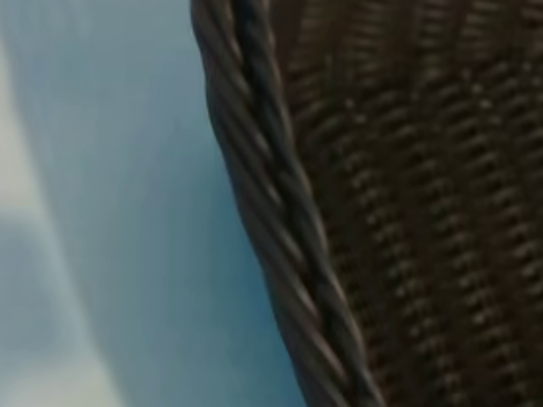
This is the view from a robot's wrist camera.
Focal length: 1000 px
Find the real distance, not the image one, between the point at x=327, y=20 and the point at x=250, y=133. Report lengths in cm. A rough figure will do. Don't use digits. eight centimetres
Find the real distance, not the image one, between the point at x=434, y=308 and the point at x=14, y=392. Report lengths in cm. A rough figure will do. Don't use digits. twelve centimetres
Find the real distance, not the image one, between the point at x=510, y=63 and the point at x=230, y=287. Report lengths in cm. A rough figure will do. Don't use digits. twelve centimetres
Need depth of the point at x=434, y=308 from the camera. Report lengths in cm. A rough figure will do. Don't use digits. thirty centimetres
